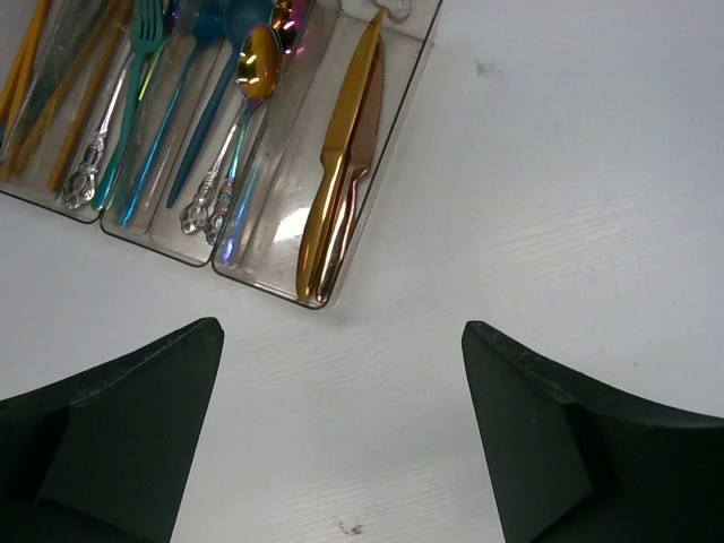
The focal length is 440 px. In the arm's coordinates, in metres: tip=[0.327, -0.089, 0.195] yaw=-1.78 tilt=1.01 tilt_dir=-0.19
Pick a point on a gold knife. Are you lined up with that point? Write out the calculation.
Gold knife: at (341, 170)
Spot straight below the gripper: (356, 332)
Offset right in the picture ≈ -0.010 m
Offset up in the picture ≈ 0.116 m
Picture right, in the arm's axes = (cos(yaw), sin(yaw)) = (cos(-1.78), sin(-1.78)) = (-0.208, -0.978)
Picture up, in the arm's axes = (-sin(yaw), cos(yaw)) = (0.978, -0.208)
Move = offset right * picture right + offset up * picture up = -0.010 * (-0.208, -0.978) + 0.116 * (0.978, -0.208) = (0.116, -0.014) m
Target = tip + move = (0.327, -0.089) + (0.116, -0.014) = (0.443, -0.103) m
Distance to move = sqrt(0.116^2 + (-0.014)^2) = 0.117 m
Lined up (within 0.02 m)? 0.117 >= 0.02, so no
